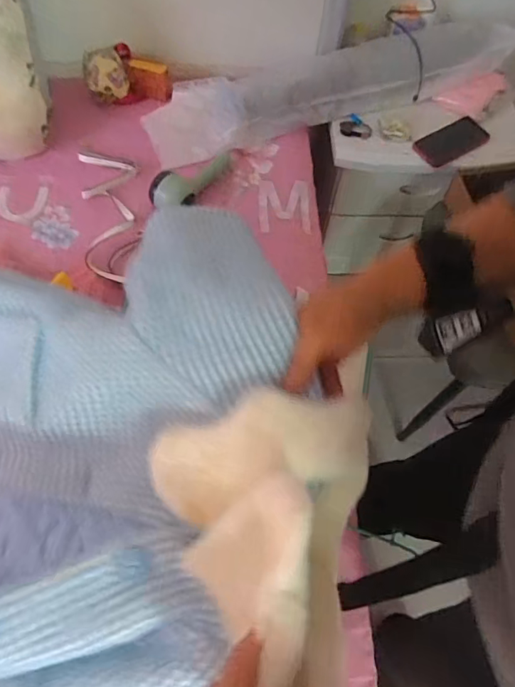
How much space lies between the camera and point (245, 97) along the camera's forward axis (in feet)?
3.440

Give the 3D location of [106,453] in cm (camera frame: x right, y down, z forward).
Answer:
(-13.0, 9.5, 43.0)

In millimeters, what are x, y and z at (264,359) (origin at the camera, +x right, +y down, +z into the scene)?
(6, 13, 391)

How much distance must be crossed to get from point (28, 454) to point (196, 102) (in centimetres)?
84.7

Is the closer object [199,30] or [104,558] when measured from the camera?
[104,558]

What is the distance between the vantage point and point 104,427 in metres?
0.428

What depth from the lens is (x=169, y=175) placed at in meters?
0.893

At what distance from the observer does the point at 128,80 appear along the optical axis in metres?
1.040

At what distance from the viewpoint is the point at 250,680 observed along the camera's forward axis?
0.922 feet

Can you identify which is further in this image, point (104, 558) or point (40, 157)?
point (40, 157)

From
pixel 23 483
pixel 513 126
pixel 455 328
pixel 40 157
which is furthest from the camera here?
pixel 513 126

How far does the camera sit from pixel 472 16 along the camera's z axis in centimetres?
106.6

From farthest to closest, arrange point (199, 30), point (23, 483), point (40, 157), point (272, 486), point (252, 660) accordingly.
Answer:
1. point (199, 30)
2. point (40, 157)
3. point (23, 483)
4. point (272, 486)
5. point (252, 660)

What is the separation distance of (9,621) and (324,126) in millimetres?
1019

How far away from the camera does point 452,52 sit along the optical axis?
1.101 m

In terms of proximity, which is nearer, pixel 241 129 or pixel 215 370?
pixel 215 370

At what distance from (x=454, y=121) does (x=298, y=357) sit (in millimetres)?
956

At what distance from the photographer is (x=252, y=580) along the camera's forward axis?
0.319 meters

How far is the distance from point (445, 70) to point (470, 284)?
915mm

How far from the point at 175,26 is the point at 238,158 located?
17.29 inches

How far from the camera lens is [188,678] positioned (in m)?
0.335

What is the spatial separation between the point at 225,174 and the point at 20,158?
396mm

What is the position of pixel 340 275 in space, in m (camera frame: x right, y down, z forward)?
(0.237, -0.195, 1.432)
